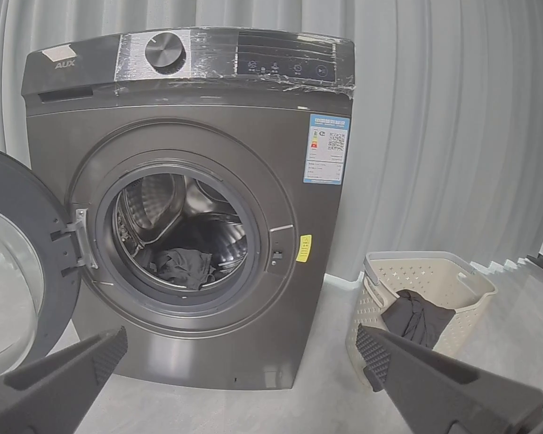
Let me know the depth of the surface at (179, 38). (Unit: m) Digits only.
0.292
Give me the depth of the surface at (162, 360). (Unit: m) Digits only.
0.535
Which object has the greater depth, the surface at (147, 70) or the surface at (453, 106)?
surface at (453, 106)
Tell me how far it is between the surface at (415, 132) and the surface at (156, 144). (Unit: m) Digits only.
1.039
